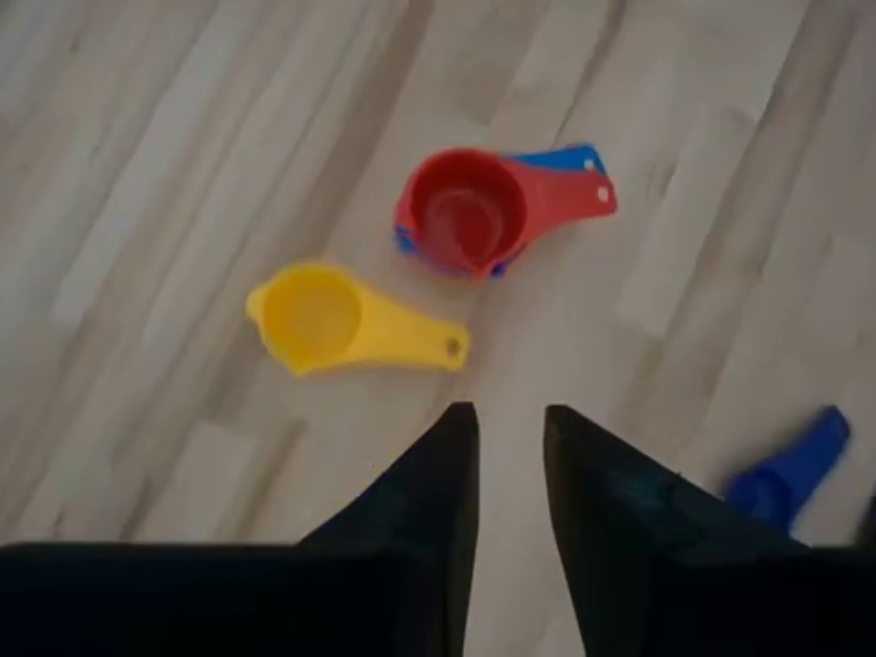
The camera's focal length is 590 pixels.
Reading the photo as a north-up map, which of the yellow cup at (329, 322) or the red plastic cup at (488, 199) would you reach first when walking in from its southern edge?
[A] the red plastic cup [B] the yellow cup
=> [B] the yellow cup
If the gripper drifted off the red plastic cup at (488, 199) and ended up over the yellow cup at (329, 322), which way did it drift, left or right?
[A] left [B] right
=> [A] left
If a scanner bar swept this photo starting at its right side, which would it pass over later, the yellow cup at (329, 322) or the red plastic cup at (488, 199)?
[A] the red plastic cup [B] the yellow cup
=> [B] the yellow cup
